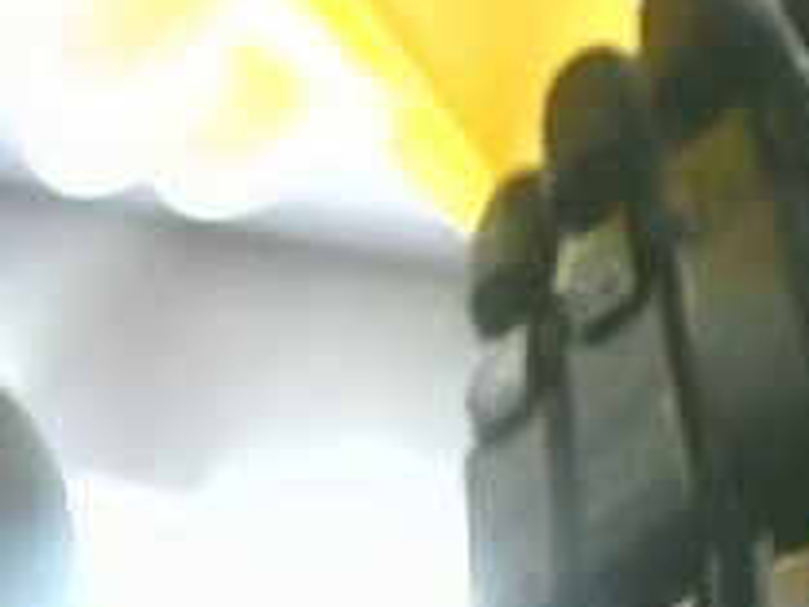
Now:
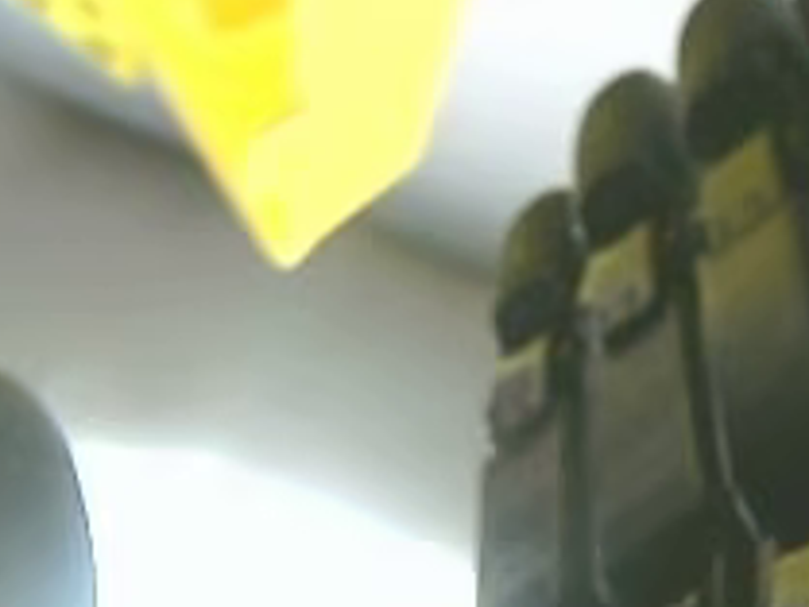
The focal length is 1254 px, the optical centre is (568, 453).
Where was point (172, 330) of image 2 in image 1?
[311, 391]
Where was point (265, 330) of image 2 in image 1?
[385, 373]
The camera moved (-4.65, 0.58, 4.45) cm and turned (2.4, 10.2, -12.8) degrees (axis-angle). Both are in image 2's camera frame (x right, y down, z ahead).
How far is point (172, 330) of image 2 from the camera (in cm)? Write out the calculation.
Match in image 1: (311, 391)
Lens distortion: small
Corrected for the turn = (311, 391) rotated by (-2.4, -10.2, 12.8) degrees = (85, 357)
Shift in x = 85 - 172 = -87 px
Pixels from centre = 85 - 568 = -483 px
Depth = (focal length * move right - pixels from centre * move ahead) / shift = (1254 * (-4.65) - (-483) * 4.45) / (-87) = (-5831.1 - (-2149.35)) / (-87) = -3681.75 / (-87) = 42.3 cm
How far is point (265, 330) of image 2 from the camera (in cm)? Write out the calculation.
Match in image 1: (385, 373)
Lens distortion: small
Corrected for the turn = (385, 373) rotated by (-2.4, -10.2, 12.8) degrees = (169, 357)
Shift in x = 169 - 265 = -96 px
Pixels from centre = 169 - 568 = -399 px
Depth = (focal length * move right - pixels from centre * move ahead) / shift = (1254 * (-4.65) - (-399) * 4.45) / (-96) = (-5831.1 - (-1775.55)) / (-96) = -4055.55 / (-96) = 42.2 cm
